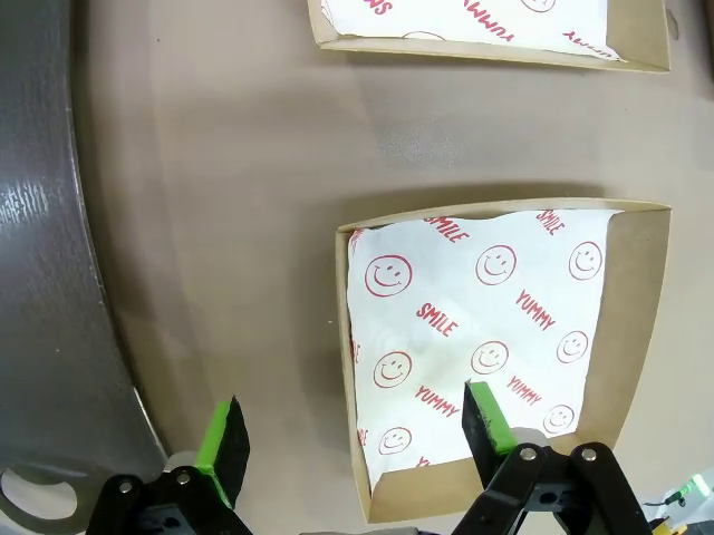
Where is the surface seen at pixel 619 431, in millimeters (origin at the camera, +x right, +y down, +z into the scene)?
(132, 80, 162)

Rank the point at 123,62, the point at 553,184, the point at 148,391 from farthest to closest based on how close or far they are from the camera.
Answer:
1. the point at 148,391
2. the point at 553,184
3. the point at 123,62

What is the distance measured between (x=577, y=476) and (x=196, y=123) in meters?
0.164

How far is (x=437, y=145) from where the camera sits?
14.3 centimetres

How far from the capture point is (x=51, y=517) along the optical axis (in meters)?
0.177

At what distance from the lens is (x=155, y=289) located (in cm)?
15.4

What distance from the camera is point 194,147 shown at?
137 millimetres

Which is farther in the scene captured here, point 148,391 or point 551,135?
point 148,391

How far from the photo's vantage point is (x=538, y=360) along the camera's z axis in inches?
6.97

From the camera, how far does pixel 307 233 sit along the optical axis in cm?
15.1

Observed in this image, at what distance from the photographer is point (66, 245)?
0.459 feet

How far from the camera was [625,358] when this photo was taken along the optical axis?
0.515 feet

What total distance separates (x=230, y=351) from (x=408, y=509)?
0.373 ft

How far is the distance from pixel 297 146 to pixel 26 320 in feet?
0.515

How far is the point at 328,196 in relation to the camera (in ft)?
0.481

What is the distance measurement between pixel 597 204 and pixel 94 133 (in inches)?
7.84

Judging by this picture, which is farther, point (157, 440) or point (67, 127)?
point (157, 440)

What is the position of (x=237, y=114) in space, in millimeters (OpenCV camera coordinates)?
(-43, -57, 134)

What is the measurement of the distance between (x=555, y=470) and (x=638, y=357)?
3.87 inches

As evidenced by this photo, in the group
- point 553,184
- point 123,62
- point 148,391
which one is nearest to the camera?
point 123,62

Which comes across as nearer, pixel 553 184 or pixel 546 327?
pixel 553 184

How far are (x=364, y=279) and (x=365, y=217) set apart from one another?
23mm

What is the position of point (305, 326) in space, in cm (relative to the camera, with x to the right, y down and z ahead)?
(-2.1, 2.2, 16.3)
